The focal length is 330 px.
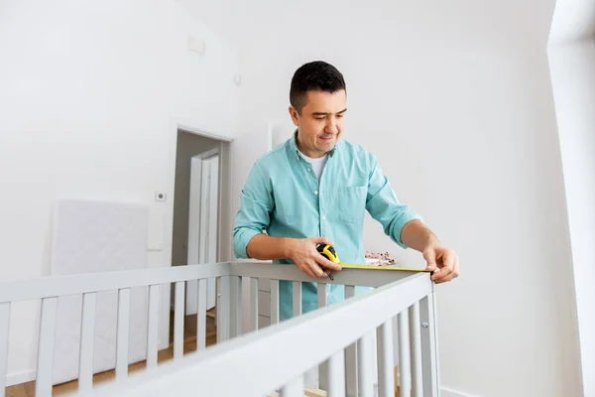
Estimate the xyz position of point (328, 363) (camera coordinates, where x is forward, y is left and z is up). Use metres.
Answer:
(0.37, -0.03, -0.18)

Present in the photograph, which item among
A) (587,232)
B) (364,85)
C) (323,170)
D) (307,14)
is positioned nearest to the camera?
(323,170)

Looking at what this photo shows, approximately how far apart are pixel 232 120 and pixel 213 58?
613 millimetres

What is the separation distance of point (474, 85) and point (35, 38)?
2.76 metres

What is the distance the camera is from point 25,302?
2.02 m

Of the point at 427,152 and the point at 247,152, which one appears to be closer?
the point at 427,152

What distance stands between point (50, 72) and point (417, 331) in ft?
8.83

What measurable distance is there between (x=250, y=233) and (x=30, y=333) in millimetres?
1988

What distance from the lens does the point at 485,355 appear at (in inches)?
67.8

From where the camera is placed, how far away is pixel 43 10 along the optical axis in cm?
221

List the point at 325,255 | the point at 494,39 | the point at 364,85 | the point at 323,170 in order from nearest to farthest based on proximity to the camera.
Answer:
the point at 325,255 → the point at 323,170 → the point at 494,39 → the point at 364,85

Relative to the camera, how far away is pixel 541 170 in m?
1.61

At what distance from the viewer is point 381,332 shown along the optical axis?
0.52 meters

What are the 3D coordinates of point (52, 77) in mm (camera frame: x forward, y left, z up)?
(2223, 1645, 808)

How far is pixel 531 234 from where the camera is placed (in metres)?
1.62

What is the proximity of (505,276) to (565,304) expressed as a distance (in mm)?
256

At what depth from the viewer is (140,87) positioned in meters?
2.67

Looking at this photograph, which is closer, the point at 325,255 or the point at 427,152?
the point at 325,255

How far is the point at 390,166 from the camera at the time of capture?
217 cm

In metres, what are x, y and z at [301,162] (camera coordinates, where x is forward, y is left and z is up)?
(1.03, -0.01, 0.11)

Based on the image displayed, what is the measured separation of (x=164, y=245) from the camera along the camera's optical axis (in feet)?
8.82

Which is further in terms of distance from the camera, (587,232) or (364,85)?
(364,85)

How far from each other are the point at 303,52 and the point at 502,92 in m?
1.71
